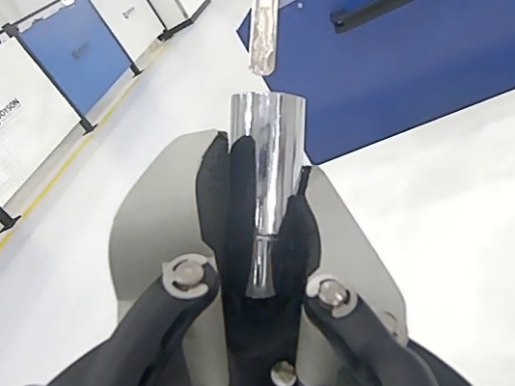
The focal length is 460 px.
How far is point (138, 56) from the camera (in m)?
5.737
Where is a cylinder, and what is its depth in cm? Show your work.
Pixel: (271, 118)
Edge pixels: (267, 93), (270, 295)
Span in the image = √((270 − 267)² + (295 − 93)²) = 202 px
True span ≈ 4.8 cm
Depth = focal length × true span / span in the image = 460 × 4.8 / 202 = 10.9 cm
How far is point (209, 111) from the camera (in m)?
3.115
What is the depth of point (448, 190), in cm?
51.2
